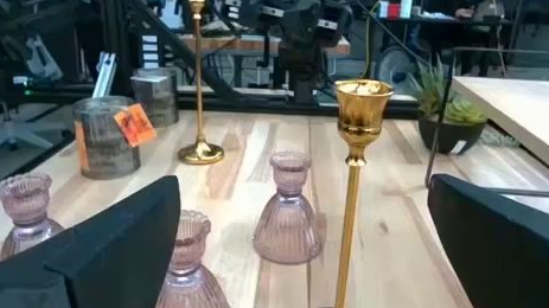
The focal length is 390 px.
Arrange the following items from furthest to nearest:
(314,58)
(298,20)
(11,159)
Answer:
1. (11,159)
2. (314,58)
3. (298,20)

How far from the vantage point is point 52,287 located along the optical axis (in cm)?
5.5

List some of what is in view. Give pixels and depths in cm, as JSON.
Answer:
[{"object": "orange tag", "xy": [135, 124], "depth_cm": 48.8}]

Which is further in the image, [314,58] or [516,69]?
[516,69]

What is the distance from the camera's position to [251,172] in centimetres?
52.9

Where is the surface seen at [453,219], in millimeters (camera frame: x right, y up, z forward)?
(45, -16, 97)

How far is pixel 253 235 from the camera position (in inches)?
15.73

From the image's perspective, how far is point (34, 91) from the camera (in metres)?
0.796

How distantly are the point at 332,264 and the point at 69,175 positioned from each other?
1.175 ft

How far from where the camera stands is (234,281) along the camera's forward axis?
33.8 cm

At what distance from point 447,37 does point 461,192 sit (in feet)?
15.494

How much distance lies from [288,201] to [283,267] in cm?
5.9

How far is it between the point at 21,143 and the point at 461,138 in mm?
2843

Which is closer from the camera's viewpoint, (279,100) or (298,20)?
(298,20)

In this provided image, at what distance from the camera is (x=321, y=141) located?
634mm

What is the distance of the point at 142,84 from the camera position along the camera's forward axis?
24.69 inches

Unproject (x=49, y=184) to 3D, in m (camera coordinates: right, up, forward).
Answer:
(-0.180, -0.024, 0.310)

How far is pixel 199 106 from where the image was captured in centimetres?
54.4
